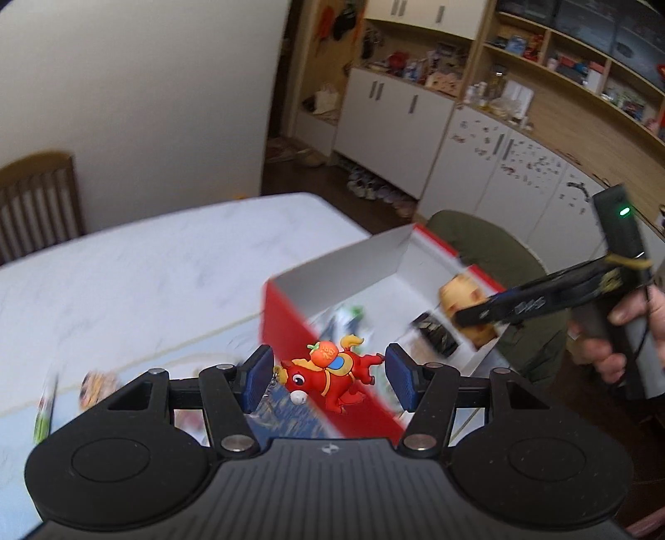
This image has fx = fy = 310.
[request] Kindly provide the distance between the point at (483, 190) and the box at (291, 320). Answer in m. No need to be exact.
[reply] 1.9 m
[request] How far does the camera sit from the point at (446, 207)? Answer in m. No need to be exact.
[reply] 2.0 m
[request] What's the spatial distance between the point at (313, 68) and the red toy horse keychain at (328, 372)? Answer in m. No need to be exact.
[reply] 3.2 m
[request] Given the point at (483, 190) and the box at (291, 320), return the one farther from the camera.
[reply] The point at (483, 190)
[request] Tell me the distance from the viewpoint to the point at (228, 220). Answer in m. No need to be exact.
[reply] 0.6 m
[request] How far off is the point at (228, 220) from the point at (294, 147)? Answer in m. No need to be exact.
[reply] 2.7 m
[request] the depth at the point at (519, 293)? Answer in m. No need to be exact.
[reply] 0.2 m
